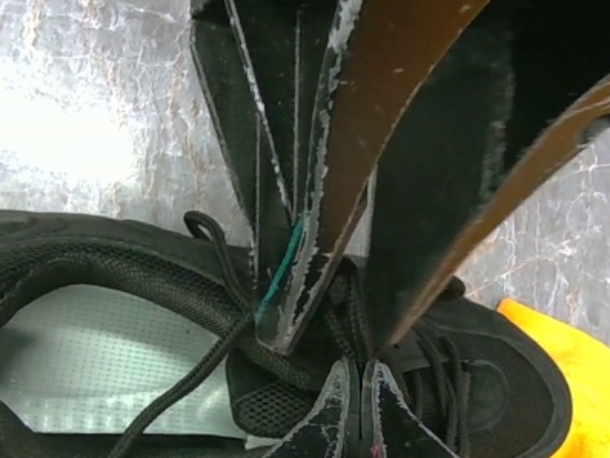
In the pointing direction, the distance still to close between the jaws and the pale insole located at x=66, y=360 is 3.2 cm.
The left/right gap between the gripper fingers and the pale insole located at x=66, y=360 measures 9.8 cm to the left.
